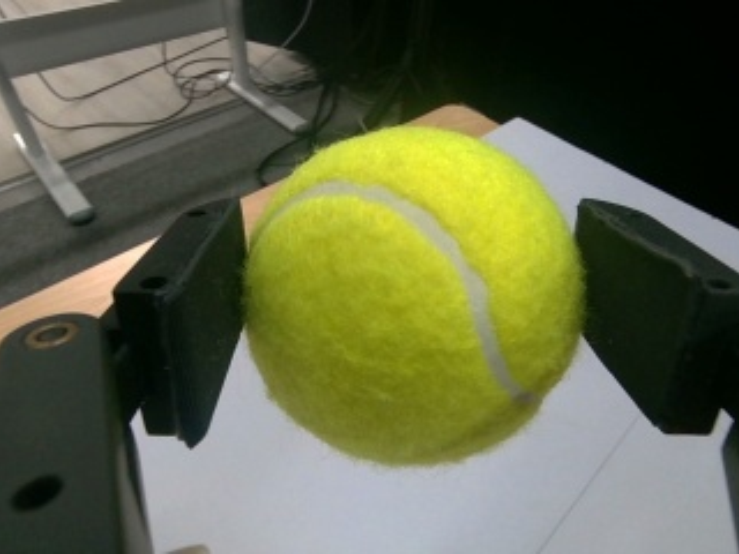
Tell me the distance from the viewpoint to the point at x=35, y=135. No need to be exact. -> 155 centimetres.
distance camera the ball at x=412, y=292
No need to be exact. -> 7 centimetres.
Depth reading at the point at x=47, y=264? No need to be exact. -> 133 centimetres.
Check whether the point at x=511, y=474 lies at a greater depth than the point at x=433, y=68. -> No.
